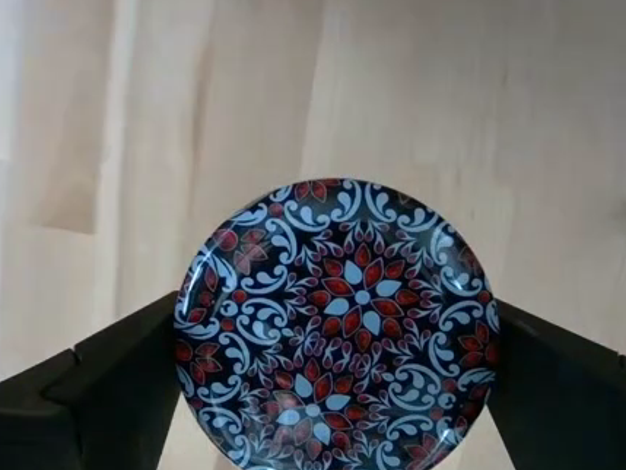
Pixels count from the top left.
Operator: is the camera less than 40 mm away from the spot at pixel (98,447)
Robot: no
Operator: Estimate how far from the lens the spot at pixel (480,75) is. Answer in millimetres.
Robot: 200 mm
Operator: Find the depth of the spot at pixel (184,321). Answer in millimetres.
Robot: 85 mm
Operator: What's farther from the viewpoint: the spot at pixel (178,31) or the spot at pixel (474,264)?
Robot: the spot at pixel (178,31)
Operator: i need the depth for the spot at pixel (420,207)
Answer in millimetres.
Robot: 84 mm
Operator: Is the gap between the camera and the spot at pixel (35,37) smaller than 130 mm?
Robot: no
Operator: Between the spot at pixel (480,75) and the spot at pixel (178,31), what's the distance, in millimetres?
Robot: 132 mm
